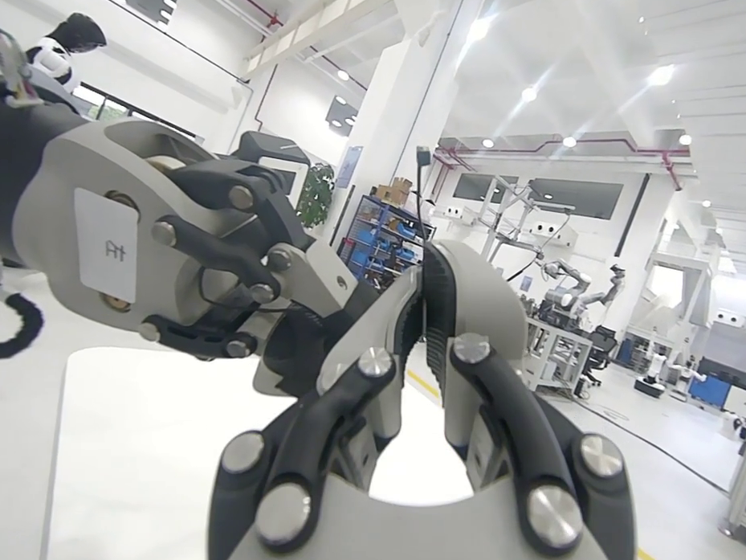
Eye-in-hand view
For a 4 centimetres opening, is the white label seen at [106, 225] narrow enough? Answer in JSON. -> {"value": true}
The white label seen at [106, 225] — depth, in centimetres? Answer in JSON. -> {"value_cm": 11.7}
